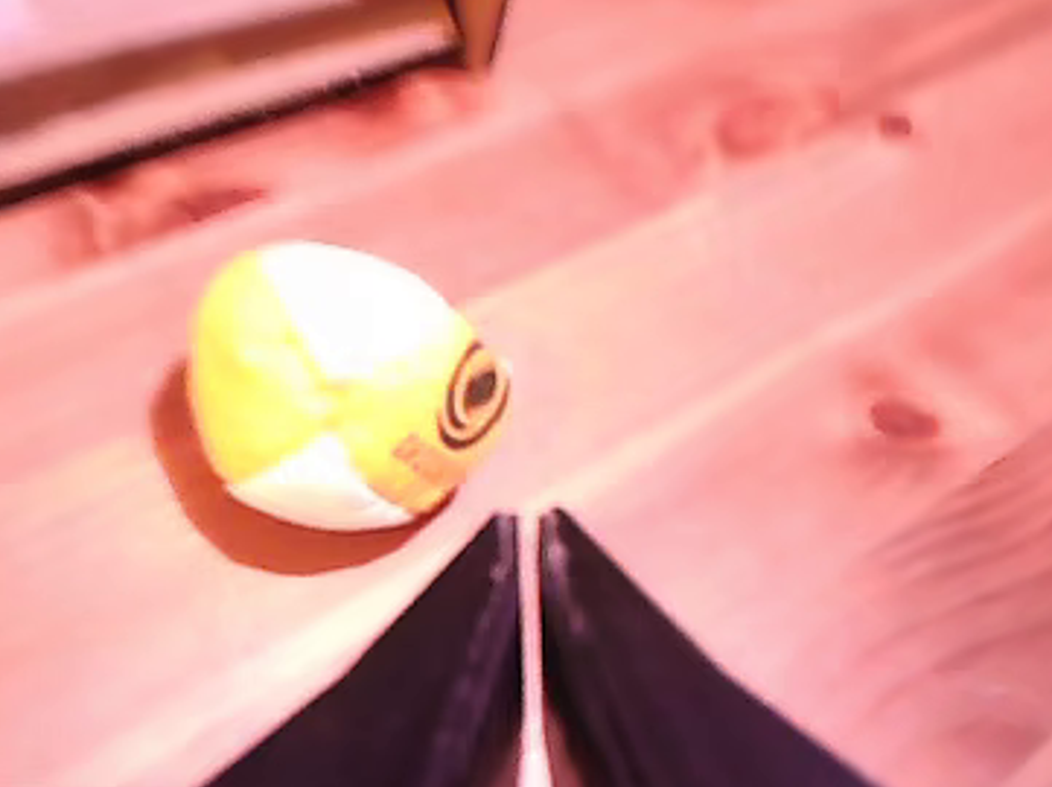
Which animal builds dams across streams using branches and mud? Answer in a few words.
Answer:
The beaver
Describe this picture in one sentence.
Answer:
A yellow and white ball with a dark ringed logo lies on a wooden surface near the tips of two dark gripper fingers, with part of another object at the top left.
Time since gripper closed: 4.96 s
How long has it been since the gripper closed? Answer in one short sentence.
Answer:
It has been 4.96 s since the gripper closed.
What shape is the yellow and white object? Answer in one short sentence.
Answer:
It is roundish, like a slightly squashed ball.
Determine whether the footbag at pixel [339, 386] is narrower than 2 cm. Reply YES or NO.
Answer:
NO.
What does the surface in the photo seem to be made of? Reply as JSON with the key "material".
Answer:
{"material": "wood"}
